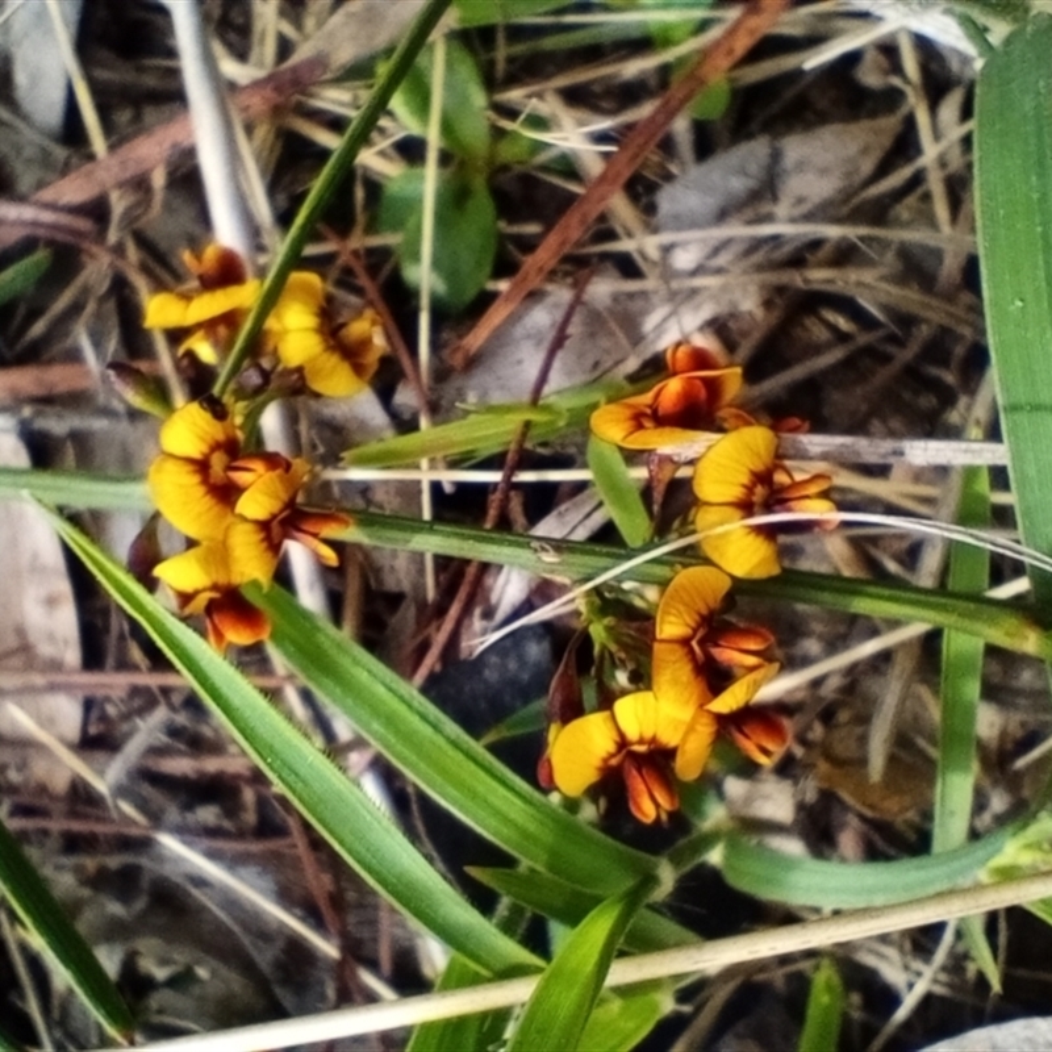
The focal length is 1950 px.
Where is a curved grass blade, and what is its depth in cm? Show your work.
Location: (308, 773)
Edge pixels: (51, 513), (505, 971)
Size in the image = √((505 - 51)² + (971 - 513)²) = 645 px
Real size ≈ 4.5 cm
Depth = focal length × real size / size in the image = 1950 × 4.5 / 645 = 13.6 cm
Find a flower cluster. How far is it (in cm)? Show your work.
Location: (220, 450)
Edge pixels: (216, 643), (295, 272)
Size in the image = √((295 - 216)² + (643 - 272)²) = 379 px
Real size ≈ 2.5 cm
Depth = focal length × real size / size in the image = 1950 × 2.5 / 379 = 12.9 cm
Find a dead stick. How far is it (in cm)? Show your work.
Location: (500, 492)
Edge pixels: (417, 685), (587, 271)
Size in the image = √((587 - 417)² + (685 - 271)²) = 448 px
Real size ≈ 3.7 cm
Depth = focal length × real size / size in the image = 1950 × 3.7 / 448 = 16.1 cm
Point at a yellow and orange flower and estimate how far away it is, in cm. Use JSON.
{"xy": [747, 496], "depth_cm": 12.8}
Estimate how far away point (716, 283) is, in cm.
16.2
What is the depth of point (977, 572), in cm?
14.5
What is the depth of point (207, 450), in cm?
12.7
